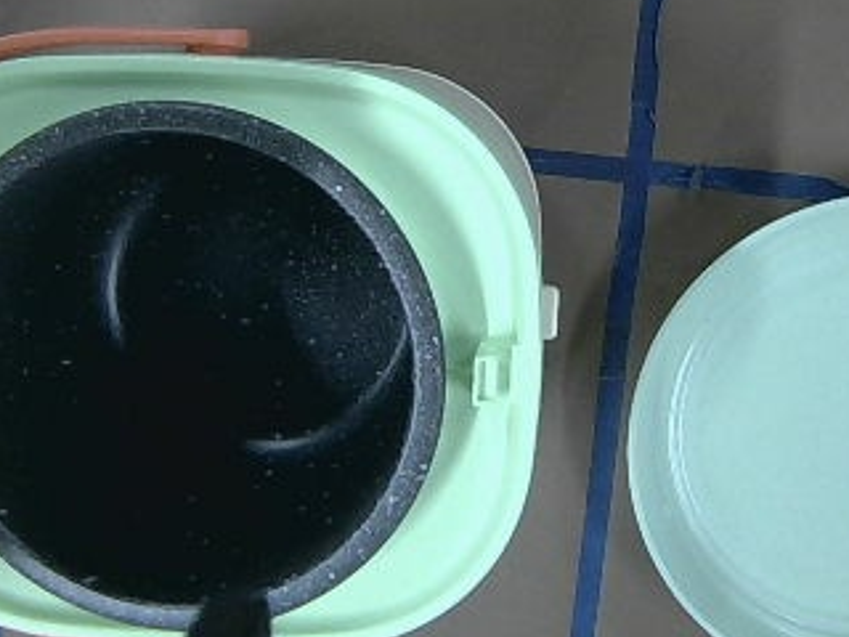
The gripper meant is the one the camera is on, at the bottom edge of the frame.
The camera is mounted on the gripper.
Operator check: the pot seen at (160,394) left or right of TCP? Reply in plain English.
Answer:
Compared with the jaws, the pot seen at (160,394) is off to the left.
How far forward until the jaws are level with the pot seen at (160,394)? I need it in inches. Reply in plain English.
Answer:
In the pointing direction, the distance still to close between the jaws and the pot seen at (160,394) is 10.1 in.
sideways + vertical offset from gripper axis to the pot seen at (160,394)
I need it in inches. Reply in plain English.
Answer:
To line the gripper up with the pot seen at (160,394) in its own frame, it should move 5.8 in to the left and 1.7 in down.
